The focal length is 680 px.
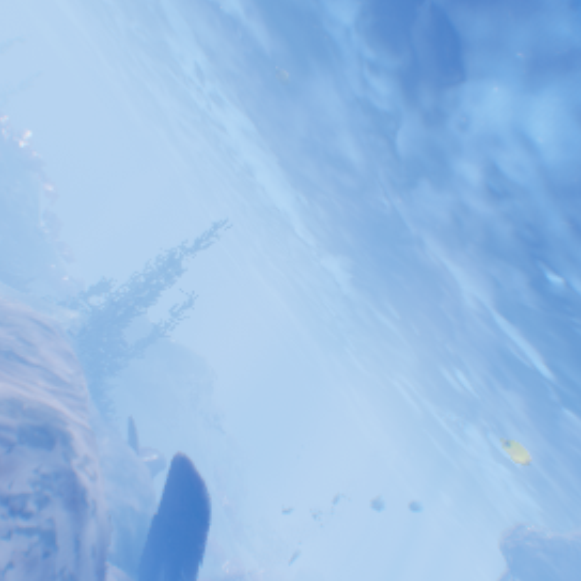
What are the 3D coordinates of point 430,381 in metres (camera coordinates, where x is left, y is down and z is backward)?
(-6.55, 4.37, -33.55)

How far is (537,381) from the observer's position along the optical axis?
851 inches

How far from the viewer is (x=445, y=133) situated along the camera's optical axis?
52.1 ft

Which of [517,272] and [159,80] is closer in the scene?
[517,272]

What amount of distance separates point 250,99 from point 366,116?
932 cm

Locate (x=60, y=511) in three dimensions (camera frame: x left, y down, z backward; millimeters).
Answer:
(2820, 2688, -8092)

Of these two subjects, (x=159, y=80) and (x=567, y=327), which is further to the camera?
(x=159, y=80)

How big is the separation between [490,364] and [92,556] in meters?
18.2

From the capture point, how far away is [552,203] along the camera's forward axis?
14.2 m

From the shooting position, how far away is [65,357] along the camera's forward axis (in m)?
13.3

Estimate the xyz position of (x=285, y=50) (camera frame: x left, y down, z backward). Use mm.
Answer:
(255, -7196, -20545)

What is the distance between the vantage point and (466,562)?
77257 millimetres

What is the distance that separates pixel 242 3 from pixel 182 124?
23.7m

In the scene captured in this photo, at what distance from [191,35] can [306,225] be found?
10373 mm

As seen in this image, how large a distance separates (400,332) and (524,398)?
352 inches

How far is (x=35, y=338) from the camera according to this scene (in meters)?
13.0

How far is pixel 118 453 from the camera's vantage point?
1793cm

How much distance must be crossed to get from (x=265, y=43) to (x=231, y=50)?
3.73 metres

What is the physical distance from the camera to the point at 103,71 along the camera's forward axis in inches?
2338

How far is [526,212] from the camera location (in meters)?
15.3
